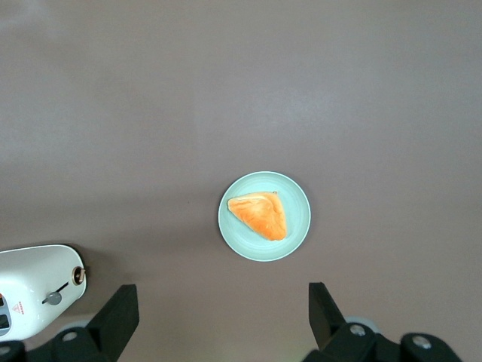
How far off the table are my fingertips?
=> 48.7 cm
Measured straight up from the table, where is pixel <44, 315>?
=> 14.7 cm
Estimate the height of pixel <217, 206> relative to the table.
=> 0.0 cm
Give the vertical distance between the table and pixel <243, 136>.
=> 0.0 cm
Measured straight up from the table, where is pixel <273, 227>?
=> 3.1 cm
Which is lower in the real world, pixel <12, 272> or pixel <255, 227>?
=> pixel <255, 227>
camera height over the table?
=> 63.5 cm
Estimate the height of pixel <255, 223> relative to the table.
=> 3.7 cm
